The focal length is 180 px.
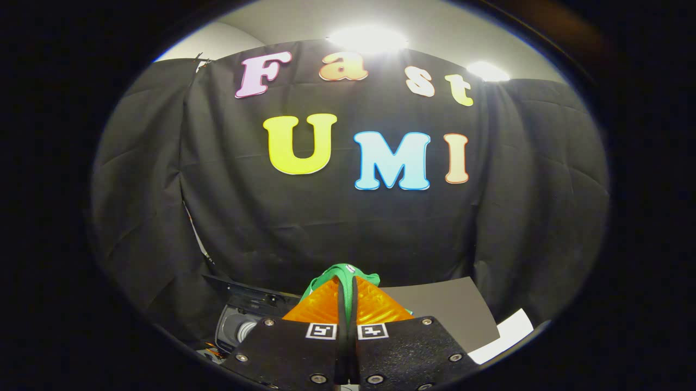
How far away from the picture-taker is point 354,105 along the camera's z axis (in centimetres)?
69.1

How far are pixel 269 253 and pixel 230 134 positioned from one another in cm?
70.1

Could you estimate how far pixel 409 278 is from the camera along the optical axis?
3.271 ft

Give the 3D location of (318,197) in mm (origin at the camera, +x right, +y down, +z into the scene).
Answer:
(-149, -26, 800)

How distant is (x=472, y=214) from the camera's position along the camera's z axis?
0.89 meters

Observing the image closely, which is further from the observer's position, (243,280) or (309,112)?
(243,280)

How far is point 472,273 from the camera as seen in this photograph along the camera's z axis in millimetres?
862

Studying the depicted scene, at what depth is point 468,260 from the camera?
0.96 m

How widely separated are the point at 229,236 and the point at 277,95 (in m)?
0.82

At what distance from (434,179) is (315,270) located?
83.4cm

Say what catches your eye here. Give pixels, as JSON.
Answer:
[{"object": "green garment", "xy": [341, 273]}]

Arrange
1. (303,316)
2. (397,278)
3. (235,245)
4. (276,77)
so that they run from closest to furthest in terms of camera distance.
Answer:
(303,316), (276,77), (235,245), (397,278)

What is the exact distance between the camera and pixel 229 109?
0.57 m

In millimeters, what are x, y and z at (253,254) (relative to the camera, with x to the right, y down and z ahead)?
(-519, 317, 804)

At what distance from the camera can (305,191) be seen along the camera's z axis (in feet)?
2.57

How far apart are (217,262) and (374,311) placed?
105.7 cm

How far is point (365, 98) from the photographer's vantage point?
2.242 ft

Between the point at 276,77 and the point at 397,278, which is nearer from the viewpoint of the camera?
the point at 276,77
